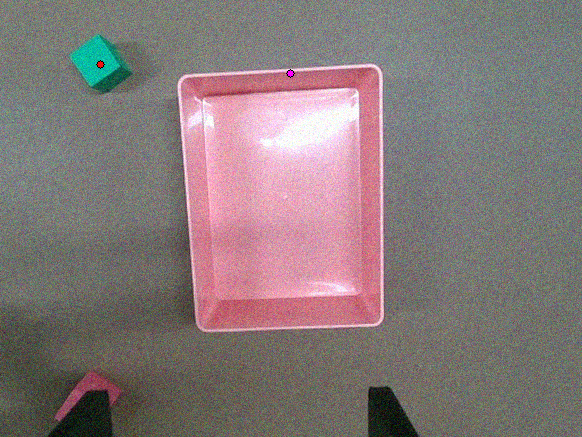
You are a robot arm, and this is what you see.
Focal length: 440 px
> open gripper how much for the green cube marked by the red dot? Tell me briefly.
Probably around 58 mm.
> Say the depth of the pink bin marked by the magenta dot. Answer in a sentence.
The depth is 520 mm.
